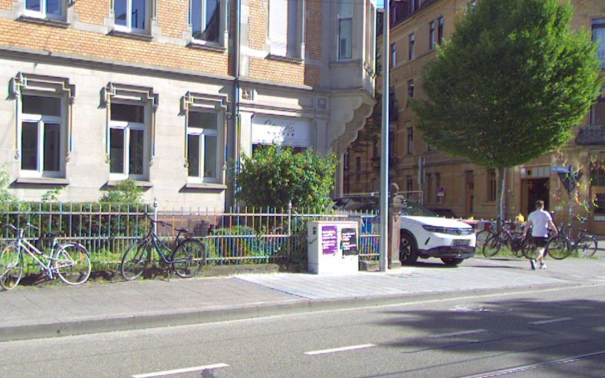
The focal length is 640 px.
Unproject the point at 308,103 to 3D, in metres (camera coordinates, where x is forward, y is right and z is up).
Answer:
(21.32, 0.11, 2.70)

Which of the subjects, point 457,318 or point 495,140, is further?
point 495,140

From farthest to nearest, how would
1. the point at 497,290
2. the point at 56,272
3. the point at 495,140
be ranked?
the point at 495,140 > the point at 497,290 > the point at 56,272

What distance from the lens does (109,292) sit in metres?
9.10

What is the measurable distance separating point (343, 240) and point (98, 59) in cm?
825

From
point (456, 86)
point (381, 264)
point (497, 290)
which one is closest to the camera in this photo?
point (497, 290)

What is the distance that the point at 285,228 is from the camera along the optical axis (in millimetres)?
13298

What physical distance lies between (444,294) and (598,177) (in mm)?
27003

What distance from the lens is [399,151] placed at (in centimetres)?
5260

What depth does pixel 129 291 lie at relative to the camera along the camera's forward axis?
9.34 m

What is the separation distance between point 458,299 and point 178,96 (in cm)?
1062

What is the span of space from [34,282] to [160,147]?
351 inches

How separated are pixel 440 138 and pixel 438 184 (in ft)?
76.4

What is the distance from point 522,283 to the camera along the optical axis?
541 inches

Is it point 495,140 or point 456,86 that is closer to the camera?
point 495,140

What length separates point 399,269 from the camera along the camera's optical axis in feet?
45.2

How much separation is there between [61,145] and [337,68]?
974 centimetres

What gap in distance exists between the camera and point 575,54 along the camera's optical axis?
21588 mm

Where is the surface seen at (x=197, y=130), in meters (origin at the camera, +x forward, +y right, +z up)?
(19.03, -3.19, 1.70)

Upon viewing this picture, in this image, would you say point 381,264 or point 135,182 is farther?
point 135,182

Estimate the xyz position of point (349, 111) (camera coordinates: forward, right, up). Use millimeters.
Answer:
(23889, 1597, 2728)

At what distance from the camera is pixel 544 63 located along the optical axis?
21145 millimetres

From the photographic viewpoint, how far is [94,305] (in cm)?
817
